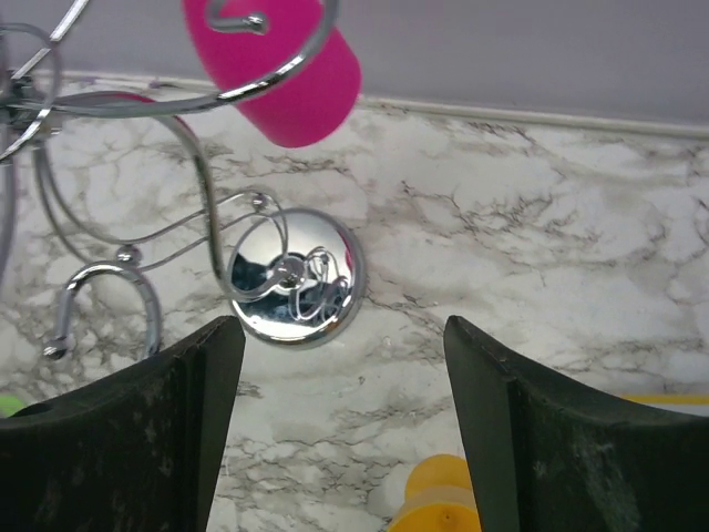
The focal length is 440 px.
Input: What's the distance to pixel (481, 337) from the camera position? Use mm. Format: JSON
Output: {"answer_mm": 117}
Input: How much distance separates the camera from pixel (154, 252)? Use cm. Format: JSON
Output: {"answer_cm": 49.9}
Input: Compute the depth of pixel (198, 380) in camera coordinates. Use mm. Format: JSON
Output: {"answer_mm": 107}
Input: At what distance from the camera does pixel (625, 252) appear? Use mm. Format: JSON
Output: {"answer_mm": 402}
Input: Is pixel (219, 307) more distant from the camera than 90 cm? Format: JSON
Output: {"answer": false}
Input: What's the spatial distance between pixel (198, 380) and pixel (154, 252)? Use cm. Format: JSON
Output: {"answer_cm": 44.1}
